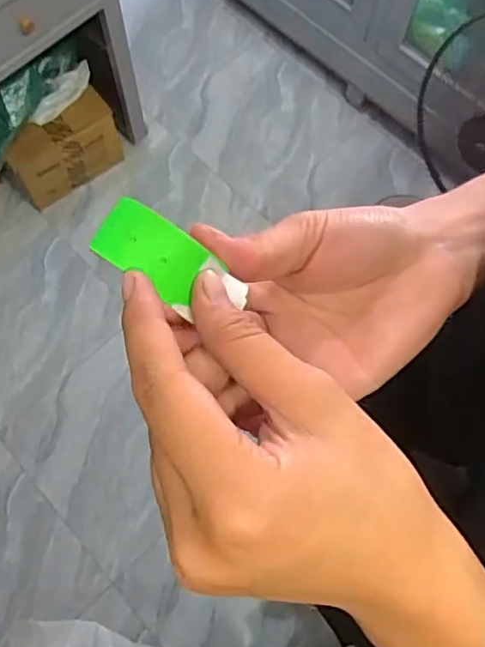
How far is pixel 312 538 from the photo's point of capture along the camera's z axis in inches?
6.03

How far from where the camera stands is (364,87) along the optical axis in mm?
1967

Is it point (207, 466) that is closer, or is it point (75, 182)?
point (207, 466)

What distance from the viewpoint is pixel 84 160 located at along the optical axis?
6.335 ft

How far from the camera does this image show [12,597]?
5.157 feet

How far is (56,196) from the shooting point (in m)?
1.971

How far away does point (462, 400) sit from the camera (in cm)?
25.1

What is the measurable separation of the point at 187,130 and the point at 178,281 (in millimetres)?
2011

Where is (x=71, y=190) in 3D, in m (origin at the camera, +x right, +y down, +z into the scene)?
(-0.584, -0.454, 1.983)

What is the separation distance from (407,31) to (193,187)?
79.2cm

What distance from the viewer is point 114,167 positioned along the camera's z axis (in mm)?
2019

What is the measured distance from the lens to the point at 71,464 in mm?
1685

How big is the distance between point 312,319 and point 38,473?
159.4 centimetres

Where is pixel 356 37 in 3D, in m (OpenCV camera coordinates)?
(0.351, -0.890, 1.836)

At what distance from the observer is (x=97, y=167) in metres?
1.986

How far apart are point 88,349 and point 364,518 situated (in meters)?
1.733

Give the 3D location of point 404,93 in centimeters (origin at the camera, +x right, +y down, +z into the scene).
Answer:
(50.5, -72.2, 186.8)

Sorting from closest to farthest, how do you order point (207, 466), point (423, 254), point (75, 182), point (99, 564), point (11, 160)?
point (207, 466) < point (423, 254) < point (99, 564) < point (11, 160) < point (75, 182)

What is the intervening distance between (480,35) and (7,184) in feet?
4.853

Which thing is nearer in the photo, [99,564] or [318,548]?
[318,548]

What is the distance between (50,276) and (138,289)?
5.938ft

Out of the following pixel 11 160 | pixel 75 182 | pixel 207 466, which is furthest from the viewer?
pixel 75 182
